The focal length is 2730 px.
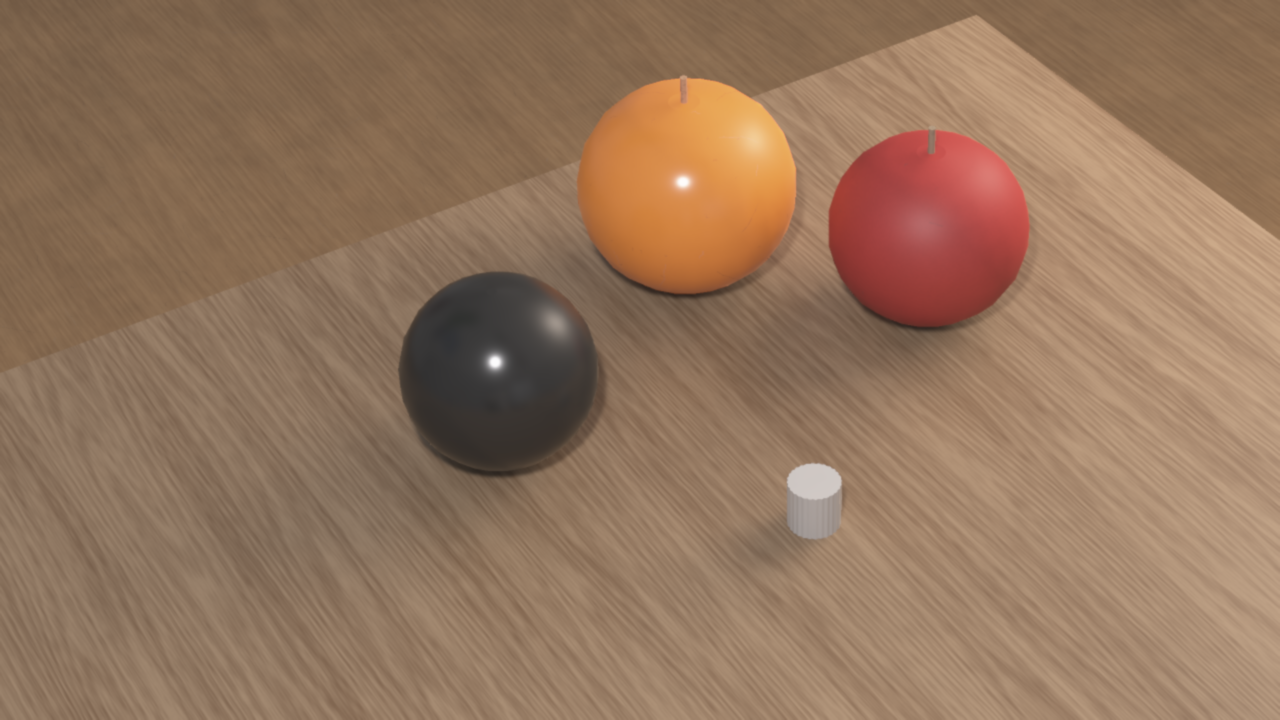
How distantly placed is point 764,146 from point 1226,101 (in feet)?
4.583

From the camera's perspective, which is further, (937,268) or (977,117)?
(977,117)

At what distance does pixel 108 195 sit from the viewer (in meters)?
2.225

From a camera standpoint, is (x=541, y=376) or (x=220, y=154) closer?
(x=541, y=376)

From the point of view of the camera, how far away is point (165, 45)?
240.0cm

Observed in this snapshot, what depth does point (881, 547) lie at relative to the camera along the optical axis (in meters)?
0.886

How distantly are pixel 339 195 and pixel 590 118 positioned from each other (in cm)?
22.6

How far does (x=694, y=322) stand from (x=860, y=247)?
0.239 ft

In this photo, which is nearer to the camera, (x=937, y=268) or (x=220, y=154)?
(x=937, y=268)

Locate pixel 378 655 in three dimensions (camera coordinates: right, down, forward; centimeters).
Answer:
(-8.2, 9.3, 85.6)

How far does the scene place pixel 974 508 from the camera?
899mm

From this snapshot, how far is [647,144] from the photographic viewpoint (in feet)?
3.118

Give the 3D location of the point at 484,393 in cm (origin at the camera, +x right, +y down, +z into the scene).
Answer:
(-5.0, 1.1, 87.8)

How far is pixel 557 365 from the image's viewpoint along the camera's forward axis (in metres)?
0.884

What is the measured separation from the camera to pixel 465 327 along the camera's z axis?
88.1 centimetres

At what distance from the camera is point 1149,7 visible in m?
2.392

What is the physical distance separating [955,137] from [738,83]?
54.19 inches
